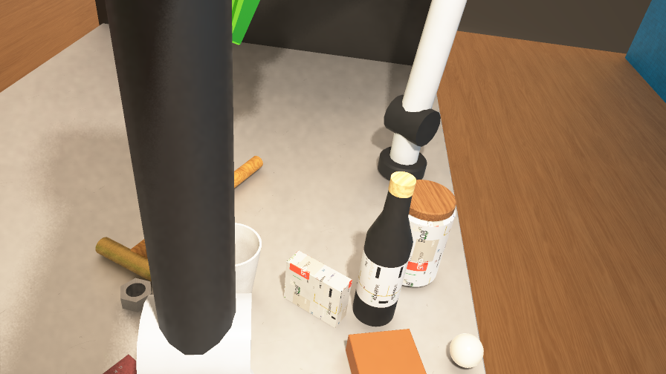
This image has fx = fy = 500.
Q: Depth of the bottle at pixel x=386, y=255 from the viewer in centimeters? Answer in a sentence.
A: Its depth is about 61.7 centimeters.
Q: Is the spot at x=344, y=246 nearer the camera than the box at pixel x=317, y=288, or is it the reverse? Tell me briefly.
A: Closer: the box at pixel x=317, y=288
Q: Depth-wise, which is further back, the spot at x=301, y=297 or the spot at x=418, y=153? Answer in a sentence.
A: The spot at x=418, y=153 is farther.
